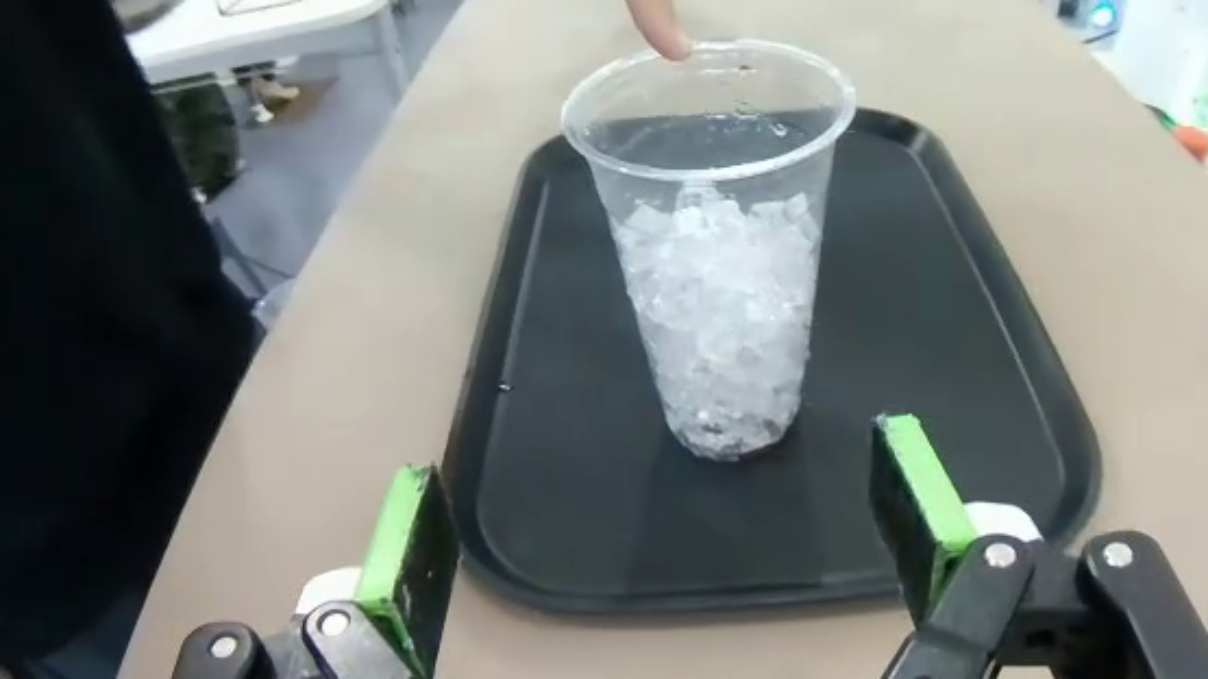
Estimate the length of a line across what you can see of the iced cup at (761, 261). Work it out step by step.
Physical size ≈ 12.7 cm
Endpoints: (690, 59), (802, 377)
Size in the image = sqrt((802 - 690)^2 + (377 - 59)^2) = 337 px
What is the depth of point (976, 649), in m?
0.078
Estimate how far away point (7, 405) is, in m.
0.275
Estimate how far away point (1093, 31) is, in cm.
249.5
